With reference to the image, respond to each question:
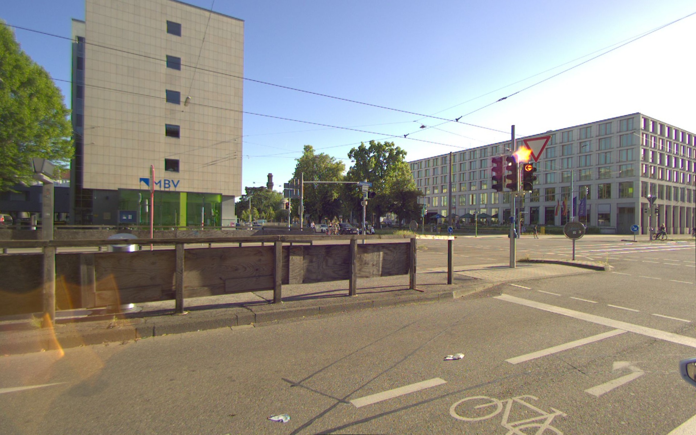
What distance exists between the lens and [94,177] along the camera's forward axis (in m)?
32.6

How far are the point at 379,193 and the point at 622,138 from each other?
51804 millimetres

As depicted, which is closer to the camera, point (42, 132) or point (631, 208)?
point (42, 132)

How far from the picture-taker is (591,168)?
251 feet

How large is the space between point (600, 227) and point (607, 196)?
7183 millimetres

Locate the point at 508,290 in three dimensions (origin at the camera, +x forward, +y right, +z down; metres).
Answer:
(7.70, 3.40, 1.45)

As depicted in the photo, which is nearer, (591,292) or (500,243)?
(591,292)

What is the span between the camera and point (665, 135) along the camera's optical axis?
7748 cm

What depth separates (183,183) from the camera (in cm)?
3628

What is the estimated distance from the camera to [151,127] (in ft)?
114

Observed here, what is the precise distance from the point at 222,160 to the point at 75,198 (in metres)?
20.4

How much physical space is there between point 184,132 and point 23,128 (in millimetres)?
14359

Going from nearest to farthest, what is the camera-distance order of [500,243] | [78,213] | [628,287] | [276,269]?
[276,269]
[628,287]
[500,243]
[78,213]

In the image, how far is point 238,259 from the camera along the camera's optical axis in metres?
5.48

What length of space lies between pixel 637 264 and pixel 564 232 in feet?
7.99

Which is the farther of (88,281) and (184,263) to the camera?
(184,263)

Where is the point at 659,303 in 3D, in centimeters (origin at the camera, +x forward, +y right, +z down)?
(678, 587, 153)

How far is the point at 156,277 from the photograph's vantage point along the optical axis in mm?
4920

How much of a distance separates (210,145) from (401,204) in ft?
109

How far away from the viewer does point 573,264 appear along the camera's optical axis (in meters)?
11.9

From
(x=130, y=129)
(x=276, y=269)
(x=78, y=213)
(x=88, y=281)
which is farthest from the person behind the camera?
(x=78, y=213)

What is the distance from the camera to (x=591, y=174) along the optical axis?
76.3m

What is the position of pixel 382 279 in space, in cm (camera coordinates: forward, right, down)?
(815, 72, 131)
